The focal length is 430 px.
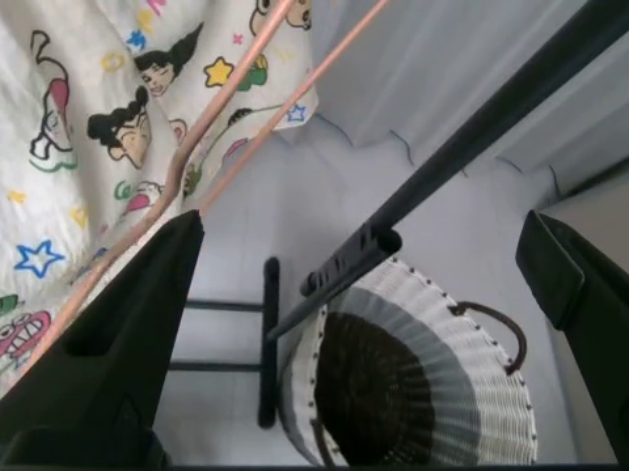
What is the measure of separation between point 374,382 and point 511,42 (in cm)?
89.5

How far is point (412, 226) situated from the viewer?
1295mm

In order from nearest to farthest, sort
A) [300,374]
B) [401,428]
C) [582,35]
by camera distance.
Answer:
[582,35] → [300,374] → [401,428]

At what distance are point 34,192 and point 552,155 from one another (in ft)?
5.164

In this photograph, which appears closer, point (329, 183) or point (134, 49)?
point (134, 49)

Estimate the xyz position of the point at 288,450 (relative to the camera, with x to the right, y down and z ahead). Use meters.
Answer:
(-0.059, 0.513, 1.007)

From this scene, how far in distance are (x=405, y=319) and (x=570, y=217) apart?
0.766m

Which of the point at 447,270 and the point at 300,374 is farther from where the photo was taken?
the point at 447,270

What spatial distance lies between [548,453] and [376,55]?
1197 mm

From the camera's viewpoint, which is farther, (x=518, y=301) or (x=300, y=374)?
(x=518, y=301)

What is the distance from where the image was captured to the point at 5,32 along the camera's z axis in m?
0.162

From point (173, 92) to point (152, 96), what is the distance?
0.028m

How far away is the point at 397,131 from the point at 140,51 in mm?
1193

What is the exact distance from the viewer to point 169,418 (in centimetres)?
96.5

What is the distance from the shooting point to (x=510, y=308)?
51.04 inches

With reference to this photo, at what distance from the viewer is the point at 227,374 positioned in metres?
1.021

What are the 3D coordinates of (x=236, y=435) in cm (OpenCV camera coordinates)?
(-18.0, 46.6, 99.0)

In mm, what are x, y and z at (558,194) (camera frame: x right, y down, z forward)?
(886, -149, 1493)

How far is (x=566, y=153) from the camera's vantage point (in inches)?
55.40

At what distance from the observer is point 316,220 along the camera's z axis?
1.219m

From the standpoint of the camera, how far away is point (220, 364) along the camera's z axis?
1015 mm

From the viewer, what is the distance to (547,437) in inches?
46.85

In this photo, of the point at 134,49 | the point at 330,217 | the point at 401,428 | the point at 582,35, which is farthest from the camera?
the point at 330,217
